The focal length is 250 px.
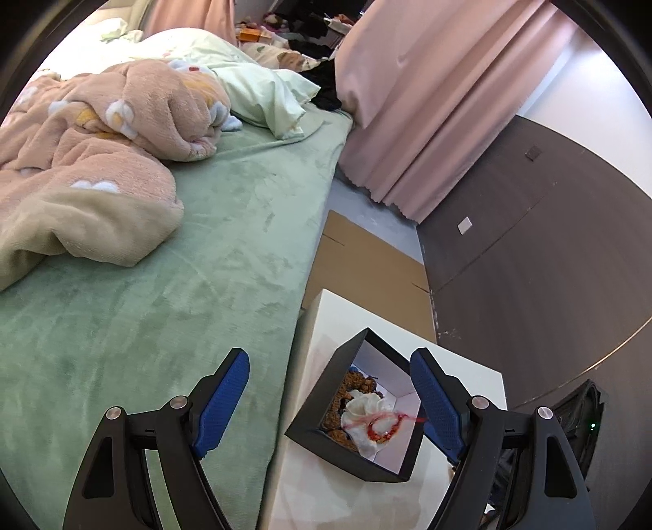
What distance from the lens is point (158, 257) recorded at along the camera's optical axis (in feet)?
0.722

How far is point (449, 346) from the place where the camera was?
39.81 inches

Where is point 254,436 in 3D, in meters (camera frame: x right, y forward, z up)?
(-0.063, 0.180, -0.131)

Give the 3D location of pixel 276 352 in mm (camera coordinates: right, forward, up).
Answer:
(-52, 243, -70)

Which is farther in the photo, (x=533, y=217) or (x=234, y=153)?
(x=533, y=217)

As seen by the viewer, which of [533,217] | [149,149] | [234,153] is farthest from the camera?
[533,217]

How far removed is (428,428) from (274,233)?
0.996ft

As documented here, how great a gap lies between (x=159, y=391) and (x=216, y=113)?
0.378 m

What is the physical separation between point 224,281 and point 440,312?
115.1cm

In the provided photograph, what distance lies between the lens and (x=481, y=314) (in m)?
0.920

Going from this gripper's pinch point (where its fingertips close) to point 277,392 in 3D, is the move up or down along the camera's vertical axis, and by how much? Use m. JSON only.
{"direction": "down", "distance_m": 0.069}

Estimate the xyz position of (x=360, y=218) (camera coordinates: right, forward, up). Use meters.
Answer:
(0.186, 1.423, 0.378)

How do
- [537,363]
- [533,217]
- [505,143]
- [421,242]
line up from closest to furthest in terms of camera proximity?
[537,363]
[533,217]
[505,143]
[421,242]

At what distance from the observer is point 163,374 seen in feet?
0.546

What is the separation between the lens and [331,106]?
99.7cm

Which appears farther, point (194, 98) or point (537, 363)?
point (537, 363)

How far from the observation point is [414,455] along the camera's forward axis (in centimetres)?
17.5

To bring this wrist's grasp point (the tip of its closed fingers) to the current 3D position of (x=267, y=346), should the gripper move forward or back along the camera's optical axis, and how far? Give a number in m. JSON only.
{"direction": "forward", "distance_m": 0.109}

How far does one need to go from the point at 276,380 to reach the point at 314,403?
56 mm

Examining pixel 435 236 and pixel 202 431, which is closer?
pixel 202 431

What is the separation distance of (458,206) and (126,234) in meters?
1.607

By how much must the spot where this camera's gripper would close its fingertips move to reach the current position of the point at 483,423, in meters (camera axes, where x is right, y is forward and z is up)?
(0.049, -0.072, -0.009)

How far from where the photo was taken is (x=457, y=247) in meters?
1.243

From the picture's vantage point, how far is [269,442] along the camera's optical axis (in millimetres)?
183

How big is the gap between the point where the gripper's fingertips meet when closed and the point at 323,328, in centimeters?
15.4

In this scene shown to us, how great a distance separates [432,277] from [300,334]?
1.237 metres

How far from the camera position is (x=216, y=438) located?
6.9 cm
